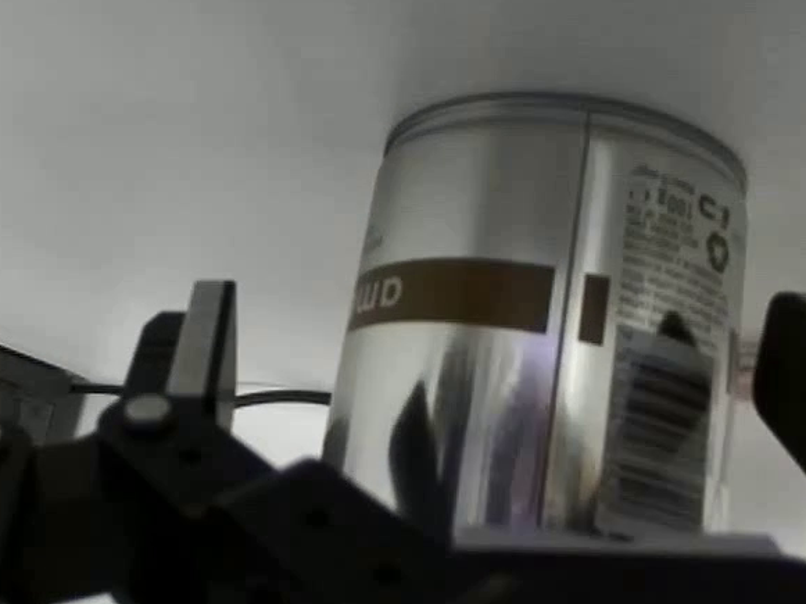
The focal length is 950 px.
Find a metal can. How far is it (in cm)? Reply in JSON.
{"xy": [540, 354], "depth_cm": 15.2}
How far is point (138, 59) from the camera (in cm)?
19.2
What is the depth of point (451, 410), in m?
0.152
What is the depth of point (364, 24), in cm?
16.1
